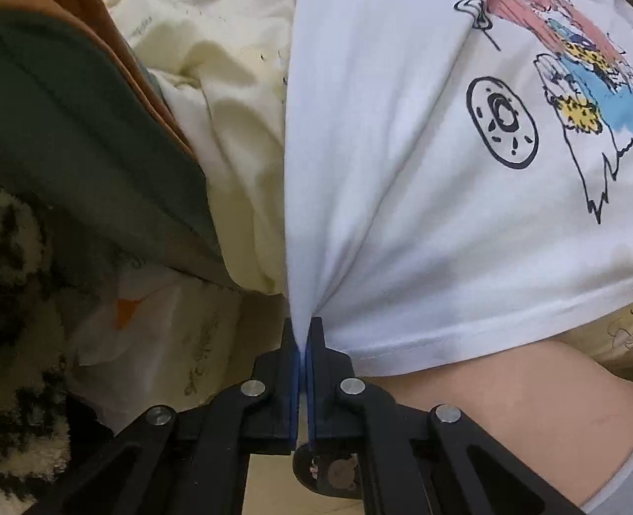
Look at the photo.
Going straight from the shirt at x=400, y=163 to the rumpled cream sheet at x=226, y=64 covers thirteen centimetres.
From the camera's viewpoint, the farther of the point at x=437, y=209 and the point at x=243, y=27 is the point at x=243, y=27.
In the real scene, the point at x=259, y=148 and the point at x=243, y=27 are separated by fourteen centimetres, point to point.
